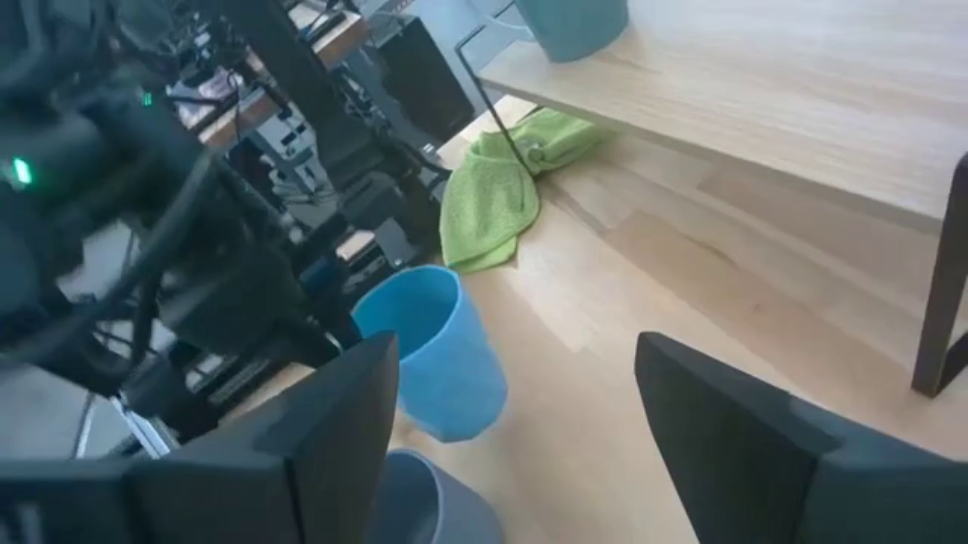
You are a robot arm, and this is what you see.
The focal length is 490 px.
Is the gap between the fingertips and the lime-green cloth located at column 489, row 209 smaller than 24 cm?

No.

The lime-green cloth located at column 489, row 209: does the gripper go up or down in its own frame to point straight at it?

Down.

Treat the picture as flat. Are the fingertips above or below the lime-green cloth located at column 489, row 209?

Below.

